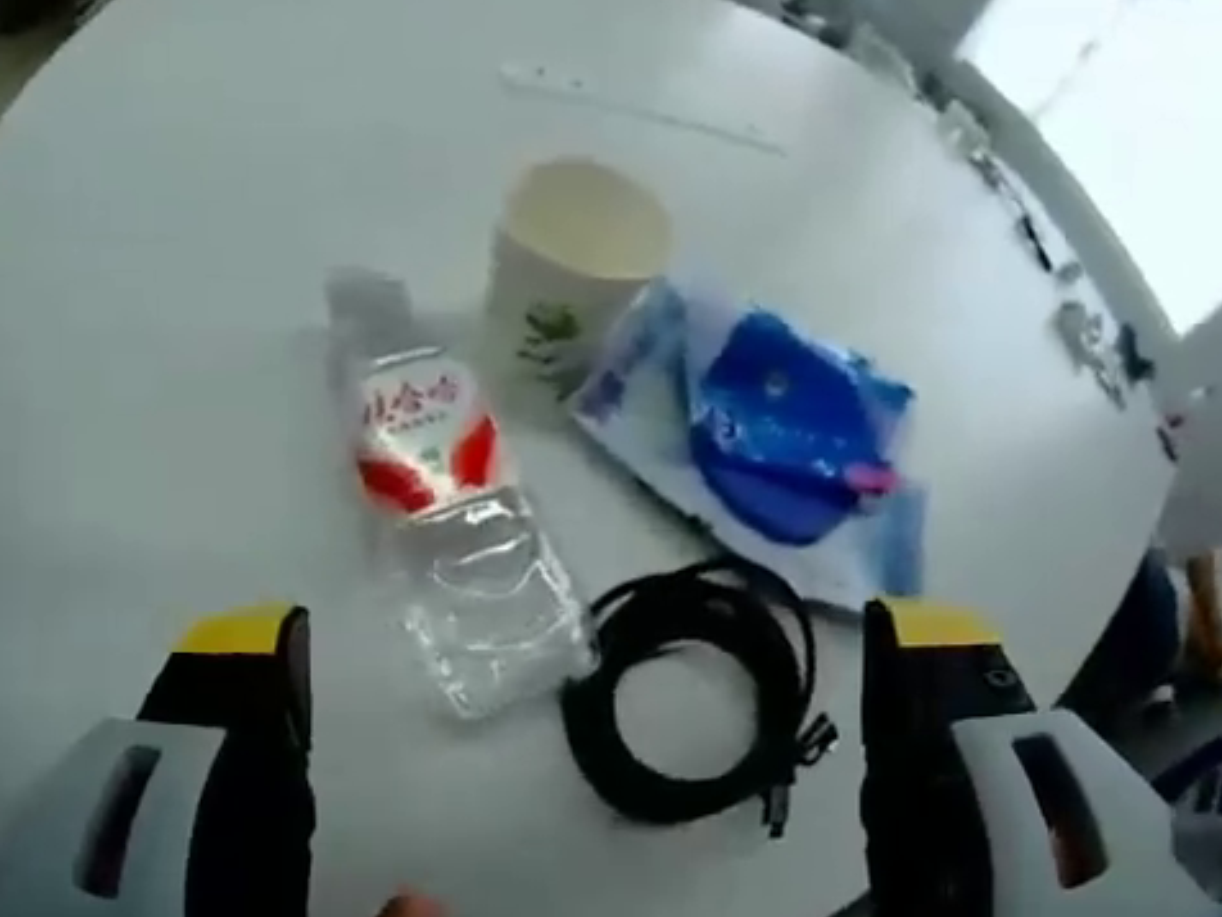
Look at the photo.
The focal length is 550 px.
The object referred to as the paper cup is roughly 10.3 cm long.
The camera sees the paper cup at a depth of 20.8 cm.
